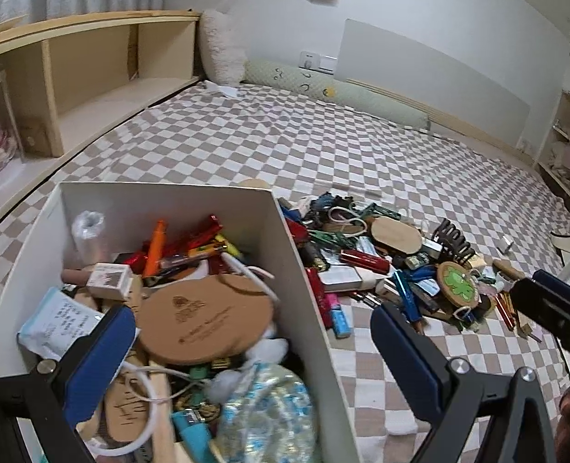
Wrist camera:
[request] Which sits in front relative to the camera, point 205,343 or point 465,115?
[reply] point 205,343
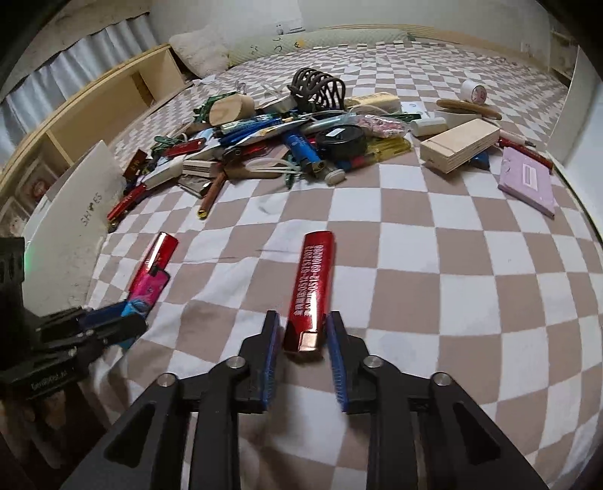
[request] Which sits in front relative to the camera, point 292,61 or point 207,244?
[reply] point 207,244
